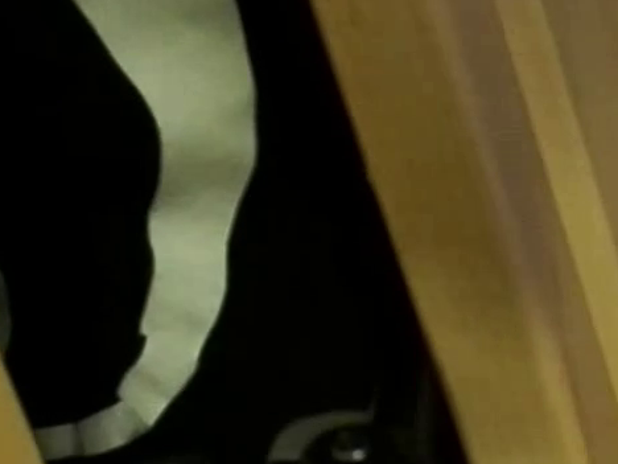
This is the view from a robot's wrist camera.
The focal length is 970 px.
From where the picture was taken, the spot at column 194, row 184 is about 8.4 inches away.
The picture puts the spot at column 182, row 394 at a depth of 8.6 inches.
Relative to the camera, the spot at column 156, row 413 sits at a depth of 8.6 inches.
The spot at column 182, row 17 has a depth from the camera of 8.3 inches.
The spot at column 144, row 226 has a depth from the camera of 8.5 inches.
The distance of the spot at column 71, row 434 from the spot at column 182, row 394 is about 0.9 inches.
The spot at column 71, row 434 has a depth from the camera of 8.6 inches.
